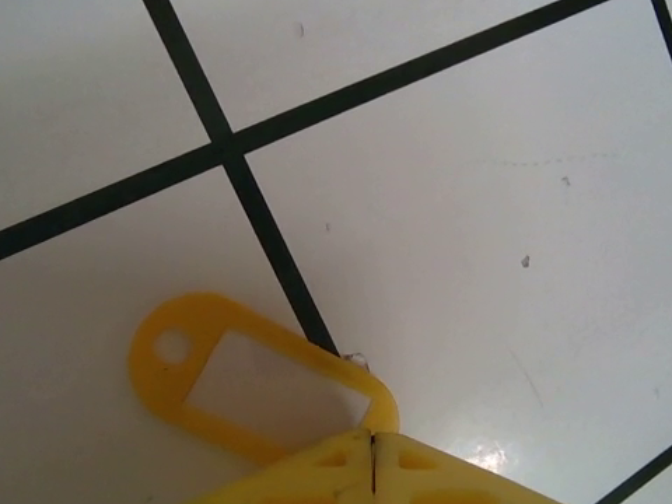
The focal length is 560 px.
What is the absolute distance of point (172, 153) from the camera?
92 millimetres

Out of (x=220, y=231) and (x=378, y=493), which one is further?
(x=220, y=231)

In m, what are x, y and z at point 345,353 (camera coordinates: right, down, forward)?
(0.002, 0.018, 0.100)

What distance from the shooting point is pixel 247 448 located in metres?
0.095

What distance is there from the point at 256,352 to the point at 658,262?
3.54 inches

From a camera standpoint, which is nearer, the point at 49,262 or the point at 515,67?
the point at 49,262

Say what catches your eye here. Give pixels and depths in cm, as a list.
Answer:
- yellow key tag [154,382]: 9.1 cm

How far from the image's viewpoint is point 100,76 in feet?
0.292

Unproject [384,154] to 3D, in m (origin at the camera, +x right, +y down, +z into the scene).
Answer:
(0.009, -0.018, 0.102)

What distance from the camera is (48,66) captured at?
0.087 metres

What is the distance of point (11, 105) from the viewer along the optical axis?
8.6 centimetres

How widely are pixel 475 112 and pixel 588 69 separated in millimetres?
29

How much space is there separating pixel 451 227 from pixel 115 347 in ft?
0.207

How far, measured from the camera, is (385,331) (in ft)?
0.336

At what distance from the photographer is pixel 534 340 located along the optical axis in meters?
0.111

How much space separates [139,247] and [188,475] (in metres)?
0.039

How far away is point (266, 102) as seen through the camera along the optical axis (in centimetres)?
9.6
